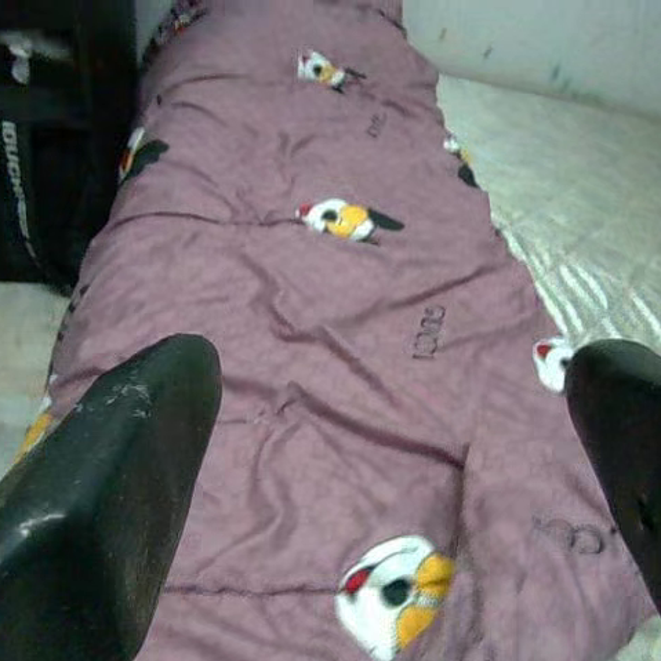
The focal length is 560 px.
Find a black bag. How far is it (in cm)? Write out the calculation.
Position in the image: (8, 200)
Edge pixels: (11, 53), (11, 279)
Apparent size = 279 - 53 = 226 px
Actual size ≈ 38.8 cm
Distance = focal length * actual size / apparent size = 560 * 38.8 / 226 = 96.1 cm
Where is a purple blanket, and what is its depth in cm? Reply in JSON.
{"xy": [399, 500], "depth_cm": 42.7}
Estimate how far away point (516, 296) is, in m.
0.662
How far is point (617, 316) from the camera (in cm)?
73.3
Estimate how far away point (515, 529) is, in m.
0.364
